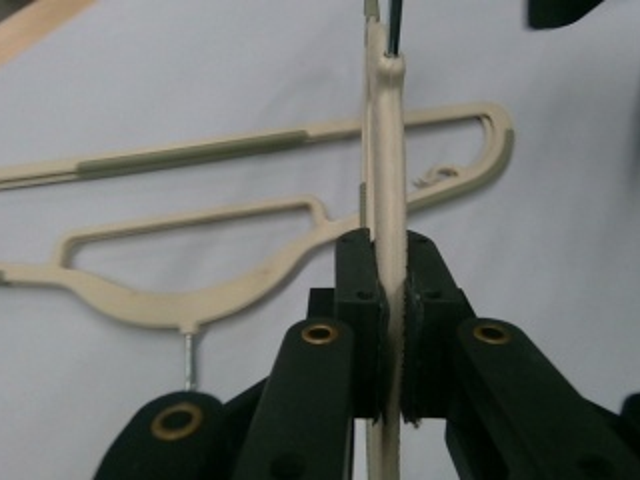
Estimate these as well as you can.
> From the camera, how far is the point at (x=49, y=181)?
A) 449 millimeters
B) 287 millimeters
B)
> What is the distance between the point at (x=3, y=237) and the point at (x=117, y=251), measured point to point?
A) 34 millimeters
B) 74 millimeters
B)
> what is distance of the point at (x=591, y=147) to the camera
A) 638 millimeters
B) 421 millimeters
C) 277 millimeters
C)
